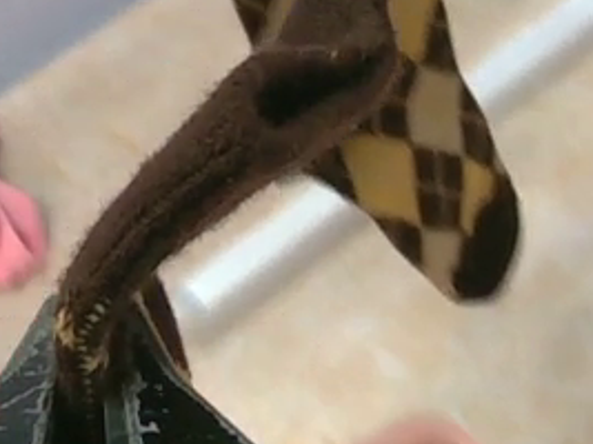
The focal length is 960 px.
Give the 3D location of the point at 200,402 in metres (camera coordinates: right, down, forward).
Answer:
(-0.010, 0.019, 0.101)

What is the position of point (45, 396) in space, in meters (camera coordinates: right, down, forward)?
(-0.026, 0.018, 0.099)

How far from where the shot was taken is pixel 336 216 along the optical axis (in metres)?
0.59

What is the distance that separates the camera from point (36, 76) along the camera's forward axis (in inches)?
31.42

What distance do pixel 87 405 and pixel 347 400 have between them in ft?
1.38

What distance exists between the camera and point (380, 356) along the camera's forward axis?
1.729 feet

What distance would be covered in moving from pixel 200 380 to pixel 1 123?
338mm

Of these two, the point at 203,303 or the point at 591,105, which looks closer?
the point at 203,303

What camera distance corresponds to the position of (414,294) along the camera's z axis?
55.2 cm

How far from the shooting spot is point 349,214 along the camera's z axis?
592 mm

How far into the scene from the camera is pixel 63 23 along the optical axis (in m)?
0.86

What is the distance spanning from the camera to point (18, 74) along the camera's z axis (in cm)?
85.2

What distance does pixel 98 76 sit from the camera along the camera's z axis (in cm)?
77.7

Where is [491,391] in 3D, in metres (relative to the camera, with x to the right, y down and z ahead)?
(0.093, 0.083, 0.501)

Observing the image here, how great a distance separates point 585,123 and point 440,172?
249mm

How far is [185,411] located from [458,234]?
337 millimetres

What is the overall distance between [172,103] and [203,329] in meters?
0.23

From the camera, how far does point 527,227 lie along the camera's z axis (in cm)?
57.0

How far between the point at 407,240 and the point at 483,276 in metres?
0.06

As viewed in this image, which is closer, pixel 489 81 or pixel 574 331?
pixel 574 331
